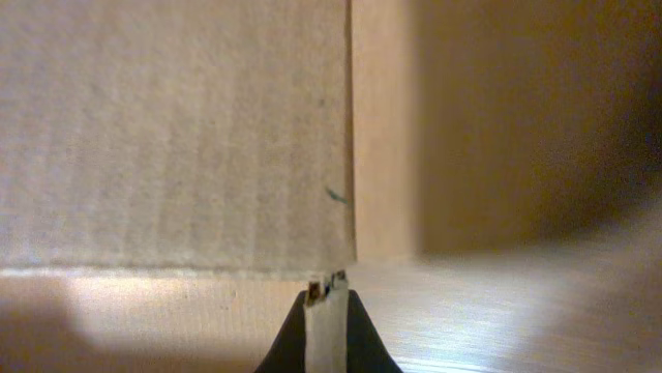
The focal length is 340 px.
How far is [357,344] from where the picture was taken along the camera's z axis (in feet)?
0.207
